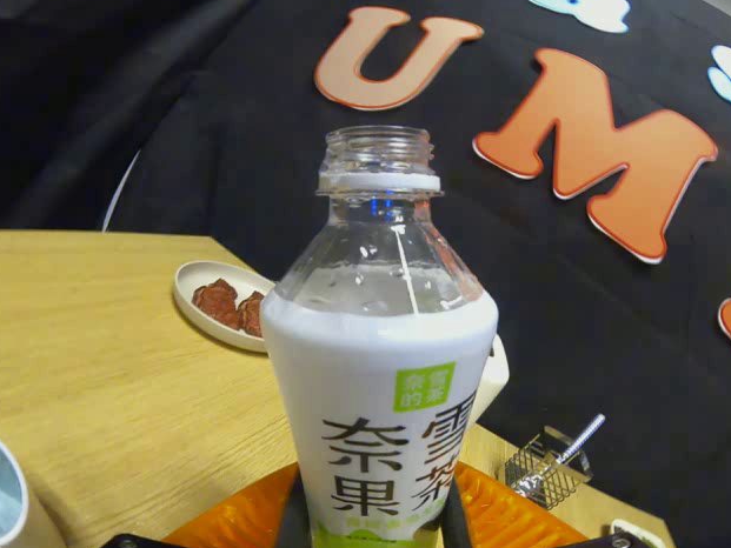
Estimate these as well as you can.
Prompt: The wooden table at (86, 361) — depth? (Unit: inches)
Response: around 10.0 in

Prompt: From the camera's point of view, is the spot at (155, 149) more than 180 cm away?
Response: no

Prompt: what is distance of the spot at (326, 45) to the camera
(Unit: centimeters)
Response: around 69.0 cm

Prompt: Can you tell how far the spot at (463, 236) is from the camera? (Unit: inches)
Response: around 22.4 in

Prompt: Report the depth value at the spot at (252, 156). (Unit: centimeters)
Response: around 73.8 cm

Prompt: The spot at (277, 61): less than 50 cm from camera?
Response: no

